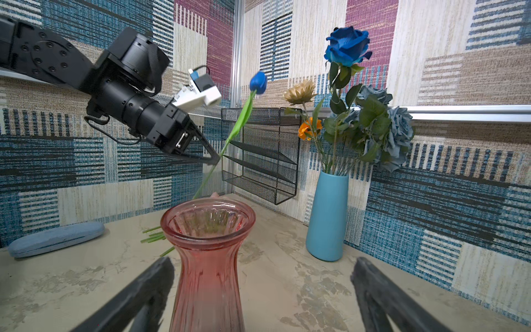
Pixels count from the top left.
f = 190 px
Q1. What is the current distance between the fingertips and the blue vase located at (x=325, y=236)? A rough figure will do. Tell me briefly.
A1. Close to 0.44 metres.

